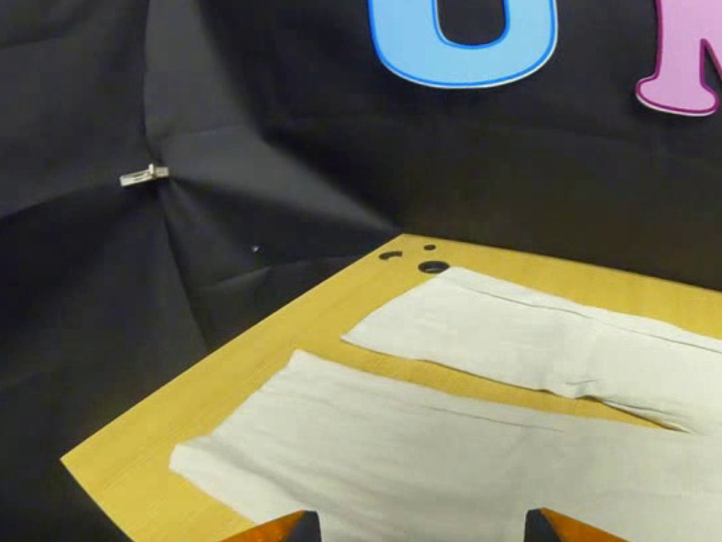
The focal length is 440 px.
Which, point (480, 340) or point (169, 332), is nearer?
point (480, 340)

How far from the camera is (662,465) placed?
267 mm

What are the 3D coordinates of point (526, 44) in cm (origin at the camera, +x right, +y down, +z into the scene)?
(20.6, -36.1, 48.0)

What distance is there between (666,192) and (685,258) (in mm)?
141

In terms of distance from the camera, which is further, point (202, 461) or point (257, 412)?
point (257, 412)

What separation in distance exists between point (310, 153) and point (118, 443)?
65.5 centimetres

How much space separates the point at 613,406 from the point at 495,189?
1.455 feet

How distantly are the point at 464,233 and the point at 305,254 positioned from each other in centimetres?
34.6

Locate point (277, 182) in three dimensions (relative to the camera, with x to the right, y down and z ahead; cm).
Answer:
(-17.2, -20.5, 84.6)

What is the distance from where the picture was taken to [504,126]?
58.3 cm

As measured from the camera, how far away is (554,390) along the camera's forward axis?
0.390m

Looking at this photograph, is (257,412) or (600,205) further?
(600,205)

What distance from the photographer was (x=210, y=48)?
0.709 m

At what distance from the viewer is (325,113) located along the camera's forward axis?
734 mm

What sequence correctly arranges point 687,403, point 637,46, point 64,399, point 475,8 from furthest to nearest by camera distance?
point 64,399
point 475,8
point 637,46
point 687,403

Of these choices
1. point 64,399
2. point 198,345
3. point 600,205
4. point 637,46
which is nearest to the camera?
point 637,46

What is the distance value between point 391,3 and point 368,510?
2.387 ft

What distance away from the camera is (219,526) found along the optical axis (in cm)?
28.4

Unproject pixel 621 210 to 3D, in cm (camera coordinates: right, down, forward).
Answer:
(39.0, -11.8, 56.4)

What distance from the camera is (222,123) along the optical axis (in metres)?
0.784

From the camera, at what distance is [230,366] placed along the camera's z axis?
0.506m

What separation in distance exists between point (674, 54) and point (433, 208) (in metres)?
0.512

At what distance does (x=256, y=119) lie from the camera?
0.800 metres
